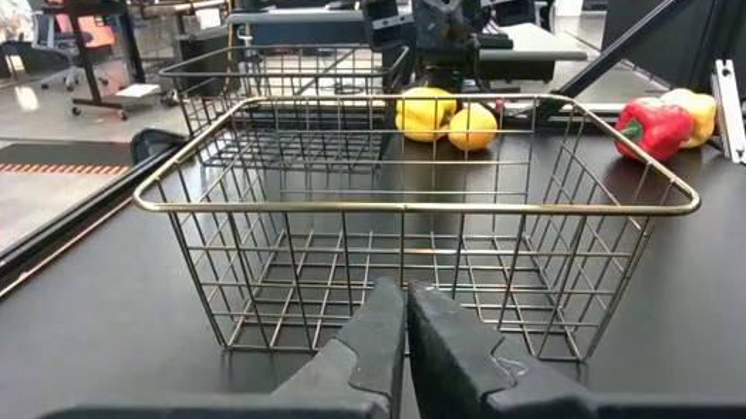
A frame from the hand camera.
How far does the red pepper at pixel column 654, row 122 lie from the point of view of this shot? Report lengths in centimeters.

56.0 cm.

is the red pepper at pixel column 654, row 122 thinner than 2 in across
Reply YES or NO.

NO.

